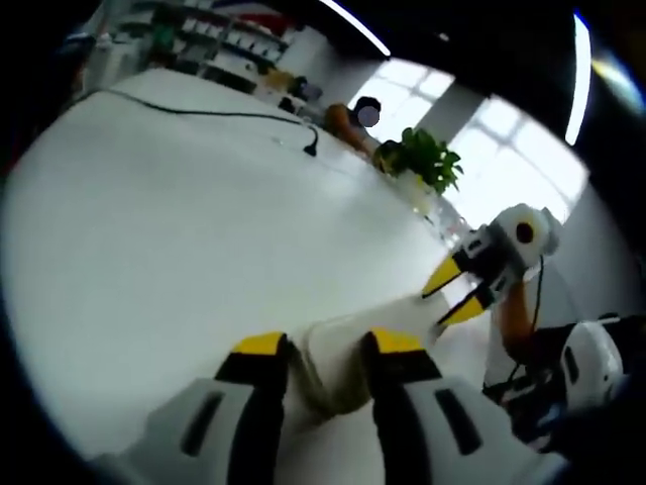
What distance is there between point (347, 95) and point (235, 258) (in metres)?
4.631

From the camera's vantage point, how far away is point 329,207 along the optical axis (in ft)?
1.039

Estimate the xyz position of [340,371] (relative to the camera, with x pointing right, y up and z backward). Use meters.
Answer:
(0.006, -0.067, -0.093)

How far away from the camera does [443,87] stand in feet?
7.474

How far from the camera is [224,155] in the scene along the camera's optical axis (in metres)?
0.240

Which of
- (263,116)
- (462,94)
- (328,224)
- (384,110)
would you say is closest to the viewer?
(328,224)

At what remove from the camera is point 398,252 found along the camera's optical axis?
36.5 centimetres

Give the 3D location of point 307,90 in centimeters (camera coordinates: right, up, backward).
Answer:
(-36.0, 246.5, -284.4)

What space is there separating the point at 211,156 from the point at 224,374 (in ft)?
0.799

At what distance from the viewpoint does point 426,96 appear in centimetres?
250.8

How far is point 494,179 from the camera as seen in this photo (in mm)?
1855

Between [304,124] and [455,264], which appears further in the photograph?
[304,124]

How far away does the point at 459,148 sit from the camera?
2.176 meters

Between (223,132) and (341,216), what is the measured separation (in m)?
0.243

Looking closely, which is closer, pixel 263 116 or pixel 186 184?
pixel 186 184

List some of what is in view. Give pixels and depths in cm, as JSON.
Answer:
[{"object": "white worktop", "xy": [182, 232], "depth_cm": 12.6}, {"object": "cutlery case", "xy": [348, 349], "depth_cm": 10.5}]

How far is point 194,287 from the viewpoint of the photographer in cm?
10.7

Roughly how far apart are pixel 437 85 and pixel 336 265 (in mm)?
3692
